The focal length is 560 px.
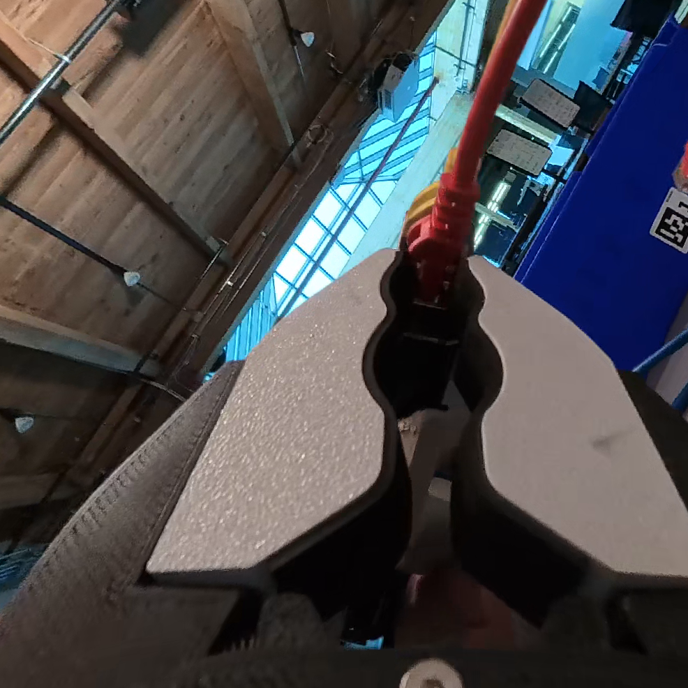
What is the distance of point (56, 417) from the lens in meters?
5.204

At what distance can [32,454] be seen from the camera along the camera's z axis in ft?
17.093

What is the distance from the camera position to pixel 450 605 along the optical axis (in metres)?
0.199

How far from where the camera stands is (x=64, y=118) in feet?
11.416

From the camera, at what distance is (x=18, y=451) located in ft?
16.486

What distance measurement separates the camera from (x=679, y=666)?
5.3 cm

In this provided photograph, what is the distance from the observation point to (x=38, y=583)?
0.234 feet

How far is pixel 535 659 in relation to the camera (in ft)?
0.172

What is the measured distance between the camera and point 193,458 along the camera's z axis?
83 mm
